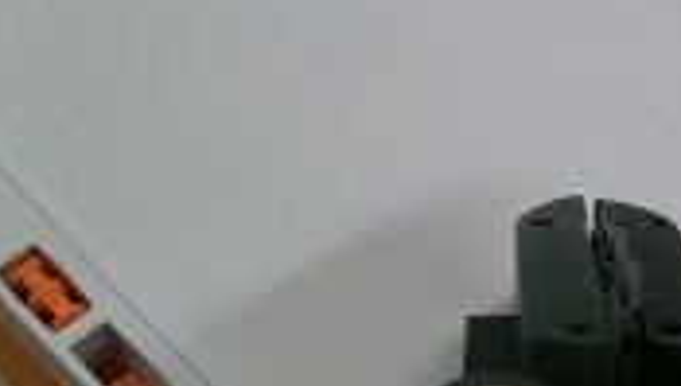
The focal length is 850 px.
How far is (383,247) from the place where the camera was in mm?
110

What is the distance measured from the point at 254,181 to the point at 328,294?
1.8cm

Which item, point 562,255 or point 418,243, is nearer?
point 562,255

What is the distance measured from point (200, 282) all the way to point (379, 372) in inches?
0.92

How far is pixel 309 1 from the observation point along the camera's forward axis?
0.127 meters

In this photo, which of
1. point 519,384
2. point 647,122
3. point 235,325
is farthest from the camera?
point 647,122

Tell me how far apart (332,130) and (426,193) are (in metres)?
0.015

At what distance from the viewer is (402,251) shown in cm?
11.0

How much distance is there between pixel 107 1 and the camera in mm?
121

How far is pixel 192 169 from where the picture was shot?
111mm

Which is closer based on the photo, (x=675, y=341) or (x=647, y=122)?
(x=675, y=341)

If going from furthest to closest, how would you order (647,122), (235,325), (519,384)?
(647,122) → (235,325) → (519,384)

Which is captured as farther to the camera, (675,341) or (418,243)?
(418,243)

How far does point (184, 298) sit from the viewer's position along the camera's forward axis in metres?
0.102

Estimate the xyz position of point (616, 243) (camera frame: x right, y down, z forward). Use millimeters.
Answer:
(31, 5, 90)

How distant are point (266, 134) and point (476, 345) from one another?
1.63 inches

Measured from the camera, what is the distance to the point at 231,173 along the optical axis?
11.2 centimetres

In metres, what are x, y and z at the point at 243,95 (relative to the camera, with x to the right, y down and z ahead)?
(-0.012, -0.013, 0.118)

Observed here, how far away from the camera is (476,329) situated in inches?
3.76

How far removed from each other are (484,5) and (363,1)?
19 millimetres

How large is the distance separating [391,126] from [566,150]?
0.026 meters

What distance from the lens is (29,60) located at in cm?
11.5

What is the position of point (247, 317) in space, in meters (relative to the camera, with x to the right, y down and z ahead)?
(-0.011, 0.015, 0.103)
